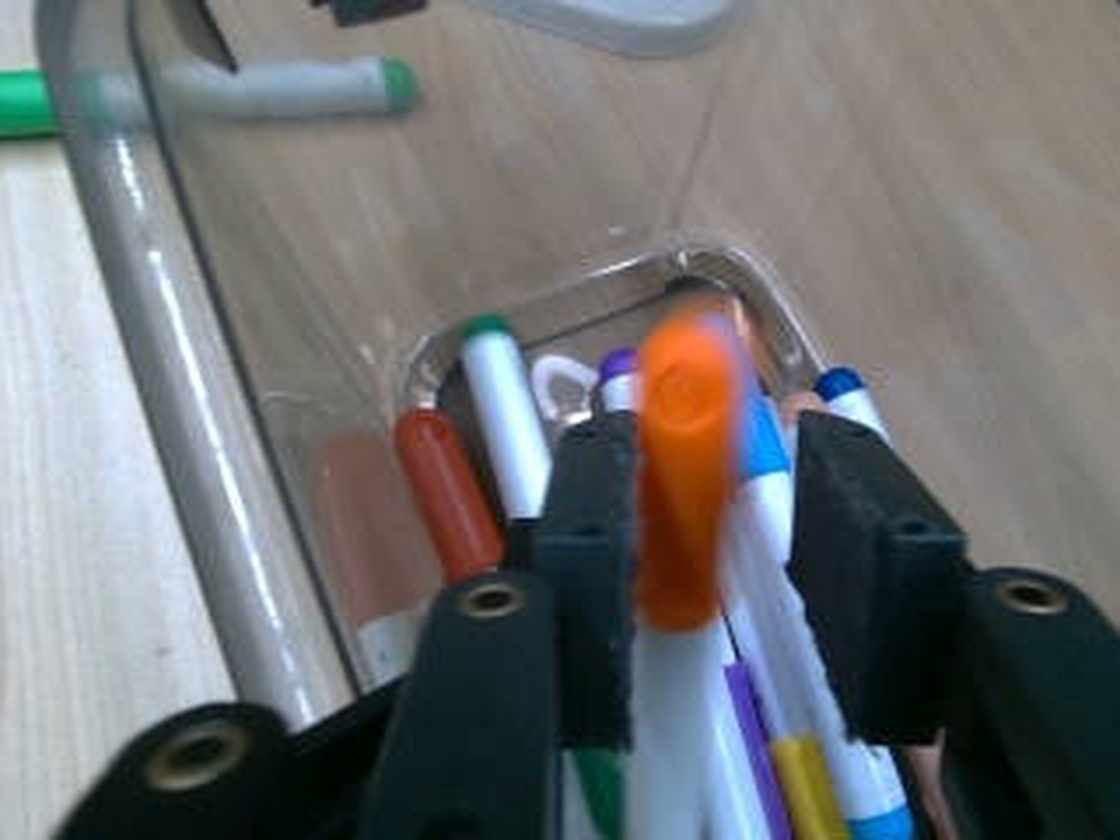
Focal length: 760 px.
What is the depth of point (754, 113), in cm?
26.8
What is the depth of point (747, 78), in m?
0.272
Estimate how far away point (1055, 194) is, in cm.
28.2
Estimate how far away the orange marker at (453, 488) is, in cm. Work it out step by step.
Actual span: about 1.6 cm
Edge pixels: (417, 503), (475, 480)
Span in pixels = sqrt((475 - 417)^2 + (503 - 480)^2) = 62 px
Depth = focal length * actual span / span in pixels = 760 * 1.6 / 62 = 19.6 cm
